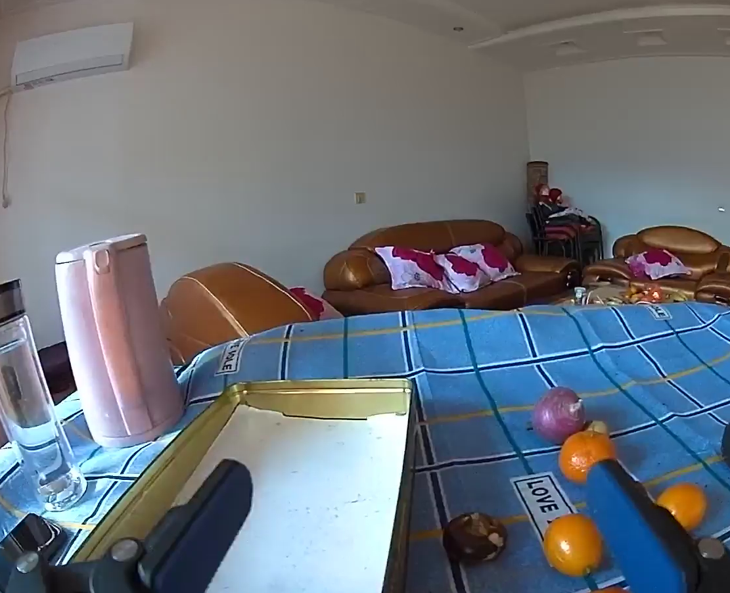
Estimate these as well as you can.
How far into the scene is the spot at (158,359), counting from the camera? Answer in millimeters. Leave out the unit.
430
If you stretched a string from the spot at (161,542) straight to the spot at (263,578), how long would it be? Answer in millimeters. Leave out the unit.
177
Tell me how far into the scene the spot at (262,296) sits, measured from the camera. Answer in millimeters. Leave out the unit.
1384
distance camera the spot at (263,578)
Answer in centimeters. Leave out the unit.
19.9
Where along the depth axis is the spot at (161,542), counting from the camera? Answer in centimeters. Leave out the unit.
6.9
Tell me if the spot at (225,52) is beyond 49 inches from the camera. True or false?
true
